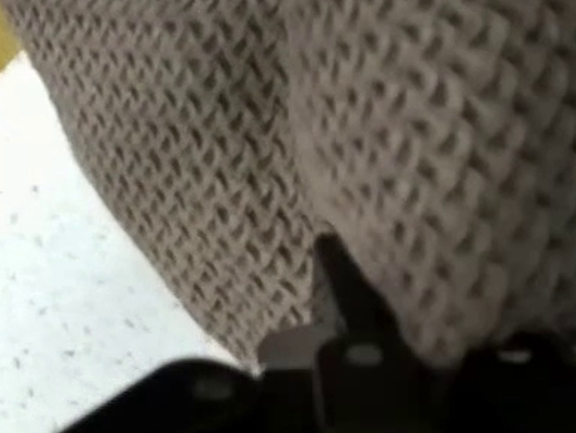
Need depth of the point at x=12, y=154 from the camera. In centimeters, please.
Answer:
The point at x=12, y=154 sits about 28.2 cm away.
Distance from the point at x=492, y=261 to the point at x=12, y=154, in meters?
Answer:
Just about 0.177 m.
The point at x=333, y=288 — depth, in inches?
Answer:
That's 5.5 in.
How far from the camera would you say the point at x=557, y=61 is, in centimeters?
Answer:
13.4 cm.
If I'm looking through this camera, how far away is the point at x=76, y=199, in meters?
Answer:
I'd estimate 0.280 m.
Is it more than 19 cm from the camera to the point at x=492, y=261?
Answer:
no
